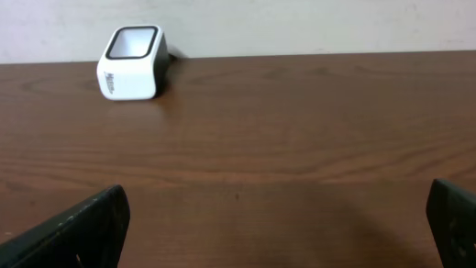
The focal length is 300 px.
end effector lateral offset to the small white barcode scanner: left 21.0cm
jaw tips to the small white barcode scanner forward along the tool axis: 35.2cm
